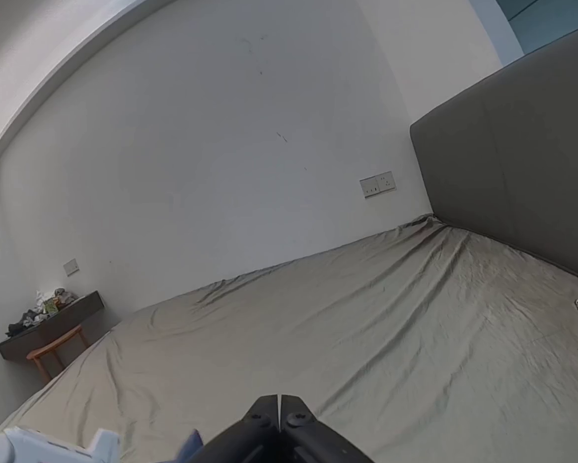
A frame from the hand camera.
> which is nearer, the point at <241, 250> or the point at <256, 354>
The point at <256, 354>
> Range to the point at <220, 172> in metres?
1.52 m
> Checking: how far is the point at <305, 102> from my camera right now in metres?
1.41 m
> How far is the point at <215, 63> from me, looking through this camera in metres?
1.42 m
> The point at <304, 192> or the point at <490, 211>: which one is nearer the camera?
The point at <490, 211>
